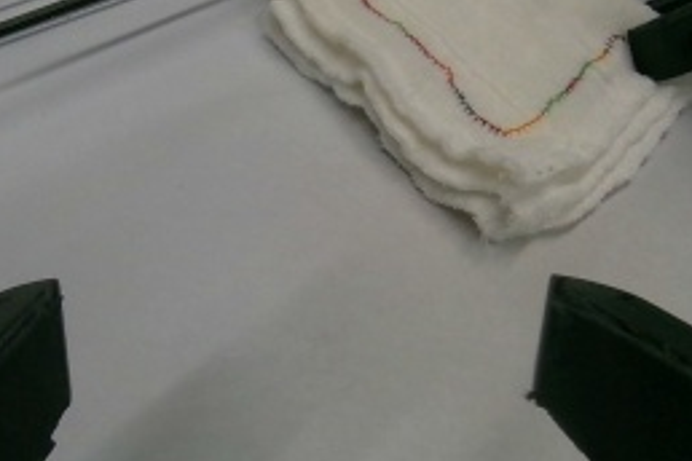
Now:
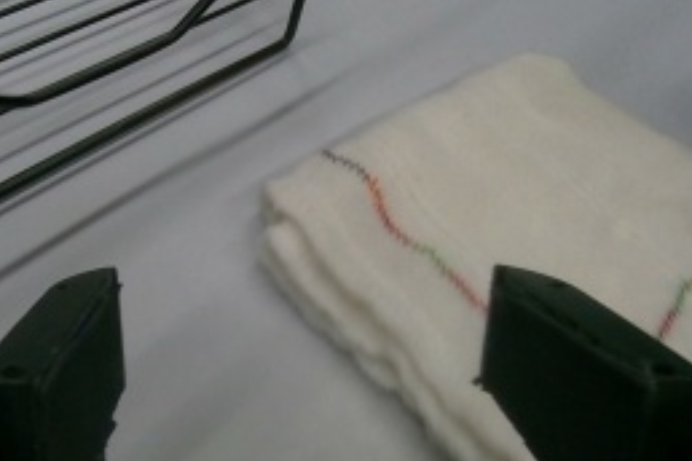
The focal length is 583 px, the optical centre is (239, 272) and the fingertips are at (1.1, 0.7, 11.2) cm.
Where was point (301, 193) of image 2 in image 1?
out of view
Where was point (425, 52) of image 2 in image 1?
out of view
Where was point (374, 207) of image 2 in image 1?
out of view
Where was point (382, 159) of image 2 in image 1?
out of view
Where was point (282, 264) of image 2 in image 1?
[282, 28]
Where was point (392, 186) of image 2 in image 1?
out of view
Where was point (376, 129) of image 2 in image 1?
out of view
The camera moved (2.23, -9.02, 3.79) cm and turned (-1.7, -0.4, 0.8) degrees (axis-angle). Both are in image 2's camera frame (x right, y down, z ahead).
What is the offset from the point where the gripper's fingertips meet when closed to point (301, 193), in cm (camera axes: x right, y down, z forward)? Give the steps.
In image 1: out of view, so can't triangulate
Depth ≈ 19.0 cm
Right of the camera = (x - centre x) × depth / focal length = (301 - 239) × 19.0 / 583 = 2.0 cm
Down from the camera = (y - centre y) × depth / focal length = (193 - 272) × 19.0 / 583 = -2.6 cm
From the fingertips = (right, down, depth) - fingertips = (2.0, -2.6, 19.0) - (1.1, 0.7, 11.2) = (0.9, -3.3, 7.8) cm
Between the fingers? no
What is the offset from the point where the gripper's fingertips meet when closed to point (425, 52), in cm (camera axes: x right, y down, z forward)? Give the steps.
In image 1: out of view, so can't triangulate
Depth ≈ 25.7 cm
Right of the camera = (x - centre x) × depth / focal length = (425 - 239) × 25.7 / 583 = 8.2 cm
Down from the camera = (y - centre y) × depth / focal length = (52 - 272) × 25.7 / 583 = -9.7 cm
From the fingertips = (right, down, depth) - fingertips = (8.2, -9.7, 25.7) - (1.1, 0.7, 11.2) = (7.1, -10.4, 14.5) cm
Between the fingers? no
